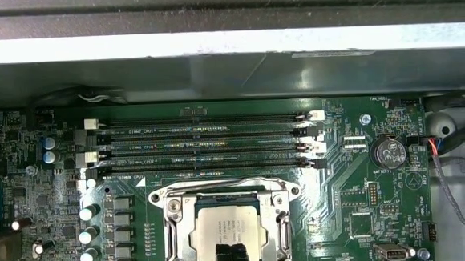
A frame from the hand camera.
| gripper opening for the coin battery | 23 mm |
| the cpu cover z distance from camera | 207 mm |
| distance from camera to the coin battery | 213 mm |
